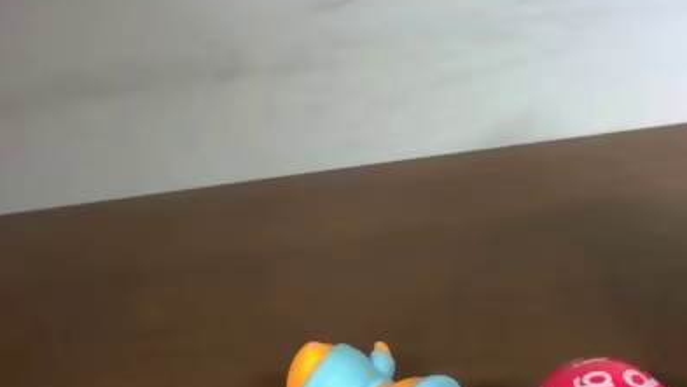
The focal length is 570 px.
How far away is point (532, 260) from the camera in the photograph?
42.0 centimetres

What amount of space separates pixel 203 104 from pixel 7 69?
20.4cm

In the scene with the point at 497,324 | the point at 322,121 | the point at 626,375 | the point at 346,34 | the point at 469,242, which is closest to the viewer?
the point at 626,375

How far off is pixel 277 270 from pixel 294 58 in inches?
9.15

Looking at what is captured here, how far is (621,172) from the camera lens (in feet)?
1.701

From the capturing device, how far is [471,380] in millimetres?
322

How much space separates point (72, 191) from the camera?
0.662 metres

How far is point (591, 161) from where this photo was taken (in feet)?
1.794

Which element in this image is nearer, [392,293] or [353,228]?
[392,293]

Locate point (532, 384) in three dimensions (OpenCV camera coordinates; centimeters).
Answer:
(10.7, 10.8, 31.1)

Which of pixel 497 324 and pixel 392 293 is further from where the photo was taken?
pixel 392 293

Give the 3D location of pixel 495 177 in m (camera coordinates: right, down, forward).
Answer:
(0.148, -0.015, 0.550)

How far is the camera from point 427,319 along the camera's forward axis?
378 mm

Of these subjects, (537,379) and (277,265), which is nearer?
(537,379)

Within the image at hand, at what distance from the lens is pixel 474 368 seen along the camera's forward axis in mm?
330

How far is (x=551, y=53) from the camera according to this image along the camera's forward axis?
1.872 feet

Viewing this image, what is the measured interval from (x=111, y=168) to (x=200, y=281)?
0.247 m

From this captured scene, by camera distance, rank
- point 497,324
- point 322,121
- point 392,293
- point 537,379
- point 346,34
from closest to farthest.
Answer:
point 537,379 < point 497,324 < point 392,293 < point 346,34 < point 322,121

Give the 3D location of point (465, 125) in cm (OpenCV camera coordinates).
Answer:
(13.0, -7.1, 60.6)

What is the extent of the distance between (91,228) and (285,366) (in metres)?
0.338

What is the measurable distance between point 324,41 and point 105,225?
29.6 centimetres

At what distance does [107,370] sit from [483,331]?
25.7 centimetres

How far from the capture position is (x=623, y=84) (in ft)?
1.904
